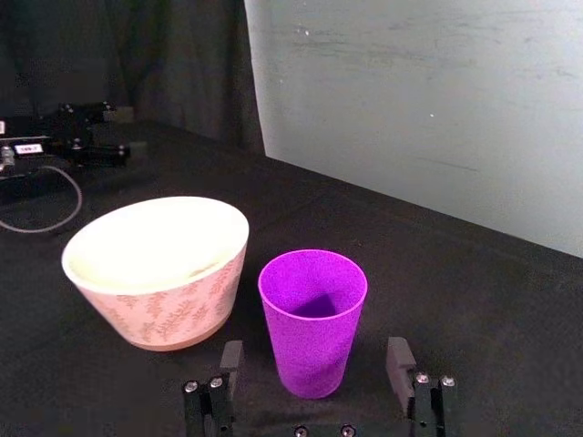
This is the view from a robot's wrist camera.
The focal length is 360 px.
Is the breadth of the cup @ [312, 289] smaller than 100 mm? Yes
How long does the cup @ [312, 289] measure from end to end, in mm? 96 mm
